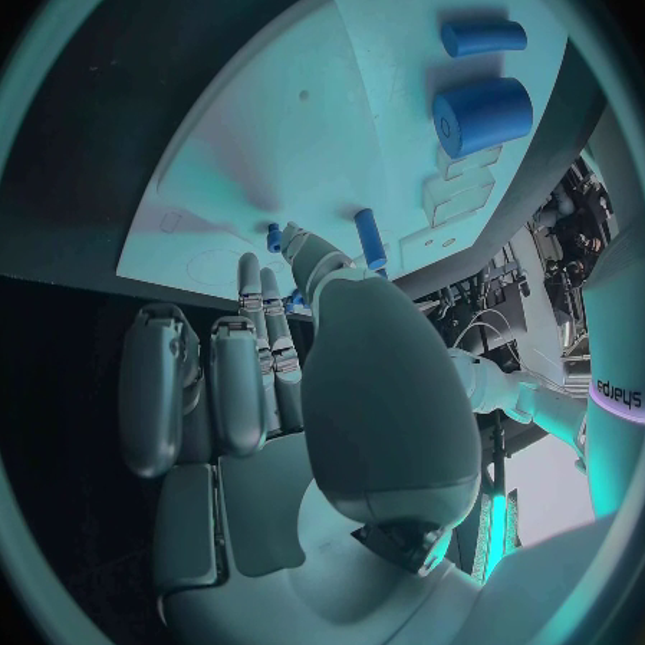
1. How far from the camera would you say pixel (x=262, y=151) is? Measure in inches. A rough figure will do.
3 in, roughly.
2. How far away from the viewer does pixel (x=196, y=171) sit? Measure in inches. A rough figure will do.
I'd say 3 in.
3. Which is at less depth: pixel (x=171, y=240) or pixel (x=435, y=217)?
Pixel (x=171, y=240) is closer to the camera.
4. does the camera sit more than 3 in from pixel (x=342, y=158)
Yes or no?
Yes.
